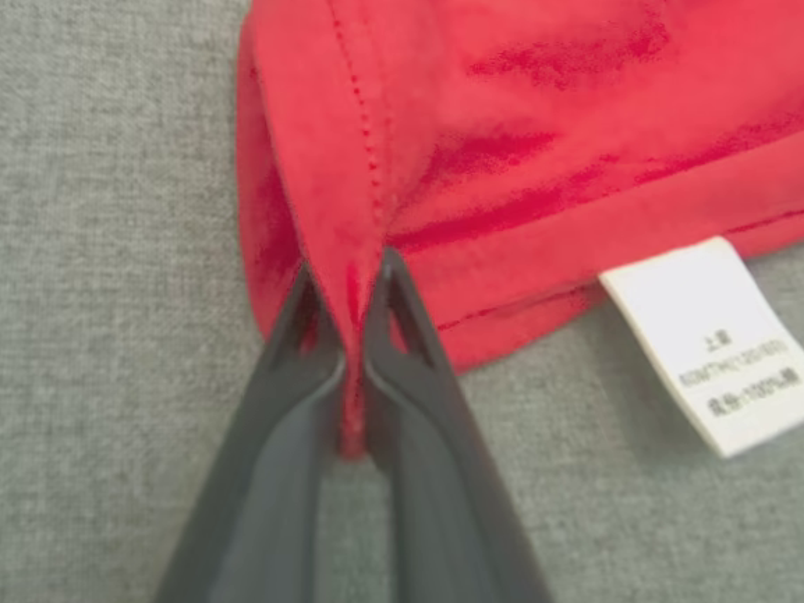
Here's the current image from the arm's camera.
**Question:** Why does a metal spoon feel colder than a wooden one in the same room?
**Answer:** Metal conducts heat away from your hand faster than wood does.

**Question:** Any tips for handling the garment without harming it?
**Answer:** Grip the hem gently and avoid yanking

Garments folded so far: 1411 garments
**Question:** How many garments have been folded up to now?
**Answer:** 1411 garments

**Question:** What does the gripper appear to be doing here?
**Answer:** It is pinching the edge of a piece of clothing, perhaps to move or fold it.

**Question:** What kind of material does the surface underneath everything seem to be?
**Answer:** Grey woven fabric

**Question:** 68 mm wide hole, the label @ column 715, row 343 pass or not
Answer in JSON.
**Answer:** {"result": true}

